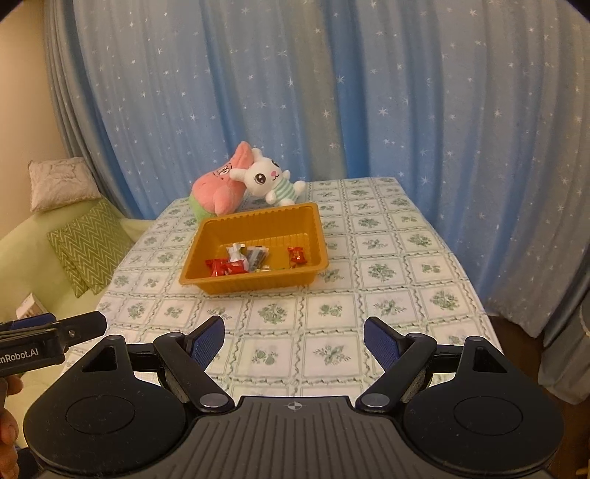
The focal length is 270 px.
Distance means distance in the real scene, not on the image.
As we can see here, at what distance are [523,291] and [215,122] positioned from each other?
156.3 cm

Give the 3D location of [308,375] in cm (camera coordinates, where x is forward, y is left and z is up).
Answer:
(36.1, -1.9, -16.9)

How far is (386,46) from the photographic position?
610 mm

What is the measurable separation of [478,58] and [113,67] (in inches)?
58.82

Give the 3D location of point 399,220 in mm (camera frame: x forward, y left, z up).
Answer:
(629, -254, 84)

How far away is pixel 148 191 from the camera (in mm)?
1312

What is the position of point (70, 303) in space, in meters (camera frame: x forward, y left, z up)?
(1.039, 1.136, -0.245)

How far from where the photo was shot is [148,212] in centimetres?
140.9

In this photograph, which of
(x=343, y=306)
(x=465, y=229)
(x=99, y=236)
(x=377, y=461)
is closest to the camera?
(x=377, y=461)

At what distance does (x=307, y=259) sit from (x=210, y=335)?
460 millimetres

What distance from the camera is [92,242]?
1103 mm

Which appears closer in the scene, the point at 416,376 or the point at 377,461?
the point at 377,461

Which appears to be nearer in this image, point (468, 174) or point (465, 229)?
point (468, 174)

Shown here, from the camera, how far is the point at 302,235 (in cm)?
62.5

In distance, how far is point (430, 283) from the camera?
0.46m

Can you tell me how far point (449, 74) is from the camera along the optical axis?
0.61 meters

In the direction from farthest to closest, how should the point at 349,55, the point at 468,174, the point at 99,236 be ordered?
1. the point at 99,236
2. the point at 468,174
3. the point at 349,55

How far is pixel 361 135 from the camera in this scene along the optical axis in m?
0.85

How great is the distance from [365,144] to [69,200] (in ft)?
4.73

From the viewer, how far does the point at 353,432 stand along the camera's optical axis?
4.7 centimetres

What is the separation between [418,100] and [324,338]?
0.77 m

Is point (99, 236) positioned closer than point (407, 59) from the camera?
No

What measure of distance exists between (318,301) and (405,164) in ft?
2.06
